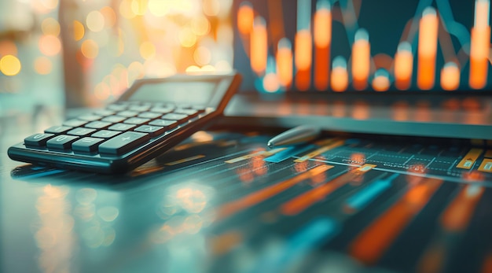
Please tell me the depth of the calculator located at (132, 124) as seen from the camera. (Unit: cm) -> 31.0
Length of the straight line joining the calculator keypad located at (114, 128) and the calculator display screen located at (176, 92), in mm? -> 104
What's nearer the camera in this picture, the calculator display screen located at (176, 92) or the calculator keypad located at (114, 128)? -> calculator keypad
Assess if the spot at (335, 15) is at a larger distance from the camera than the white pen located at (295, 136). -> Yes
